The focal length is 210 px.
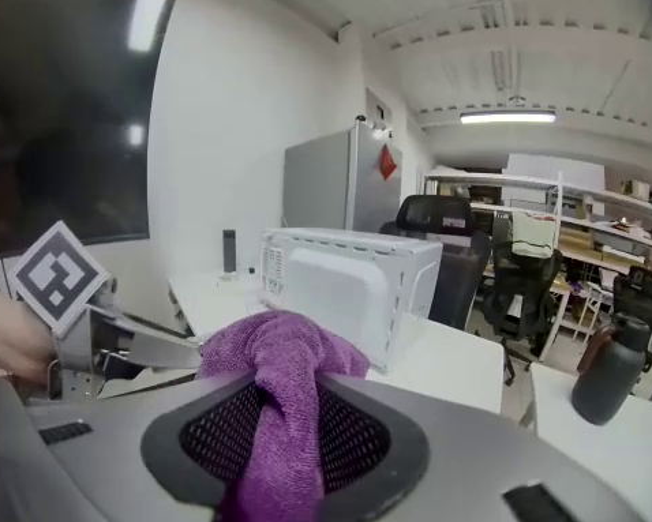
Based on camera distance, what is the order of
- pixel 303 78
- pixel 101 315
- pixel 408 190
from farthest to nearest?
pixel 408 190 → pixel 303 78 → pixel 101 315

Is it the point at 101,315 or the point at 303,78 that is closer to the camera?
the point at 101,315

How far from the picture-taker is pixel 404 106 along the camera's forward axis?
6.541 ft

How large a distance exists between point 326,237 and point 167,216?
2.713ft

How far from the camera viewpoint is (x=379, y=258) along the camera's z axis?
36.9 cm

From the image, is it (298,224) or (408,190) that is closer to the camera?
(298,224)

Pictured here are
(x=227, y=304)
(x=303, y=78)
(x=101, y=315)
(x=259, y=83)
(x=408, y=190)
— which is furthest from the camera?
(x=408, y=190)

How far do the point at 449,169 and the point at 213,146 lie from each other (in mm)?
3566

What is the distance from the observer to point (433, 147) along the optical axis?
3287mm

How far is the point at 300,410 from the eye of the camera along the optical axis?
0.081 meters

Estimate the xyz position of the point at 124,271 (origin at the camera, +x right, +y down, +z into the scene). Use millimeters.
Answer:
(-897, 49, 661)

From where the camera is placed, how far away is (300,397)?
0.084m

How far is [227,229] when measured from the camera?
3.095 ft

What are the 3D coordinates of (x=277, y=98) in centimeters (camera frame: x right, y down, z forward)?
(-26.8, -102.8, 107.4)

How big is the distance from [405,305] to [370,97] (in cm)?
182.6

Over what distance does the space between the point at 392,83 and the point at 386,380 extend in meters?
2.544

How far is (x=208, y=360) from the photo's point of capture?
99mm

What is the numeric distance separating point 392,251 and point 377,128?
1688 millimetres

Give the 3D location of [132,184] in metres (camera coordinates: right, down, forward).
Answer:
(-0.426, -0.178, 0.324)

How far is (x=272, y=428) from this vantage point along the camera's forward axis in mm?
77

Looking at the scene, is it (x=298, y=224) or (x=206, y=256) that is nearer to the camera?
(x=206, y=256)

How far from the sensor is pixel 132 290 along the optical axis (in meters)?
0.698

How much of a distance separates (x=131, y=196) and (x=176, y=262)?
620 millimetres
